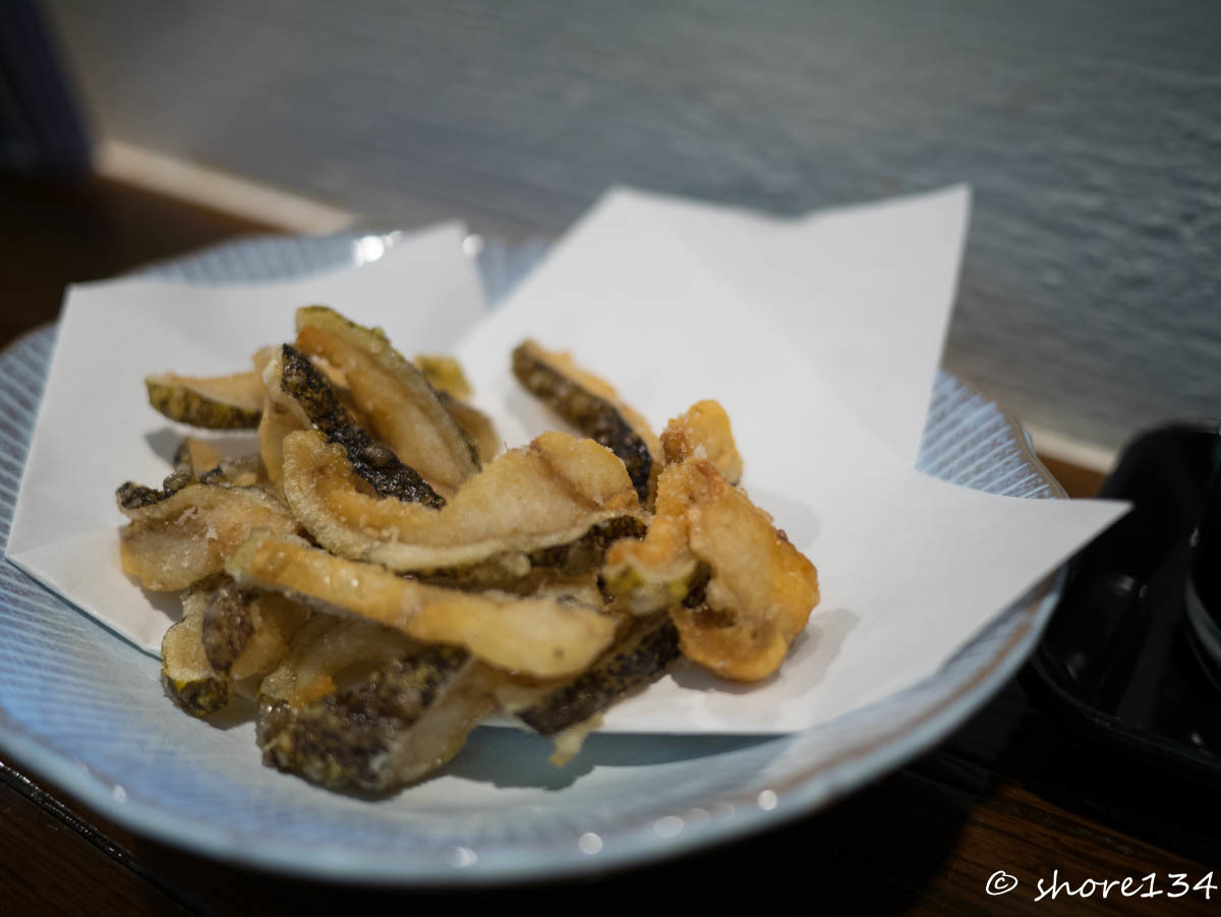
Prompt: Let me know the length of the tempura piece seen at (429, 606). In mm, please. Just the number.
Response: 70

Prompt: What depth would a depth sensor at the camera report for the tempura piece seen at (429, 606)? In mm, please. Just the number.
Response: 233

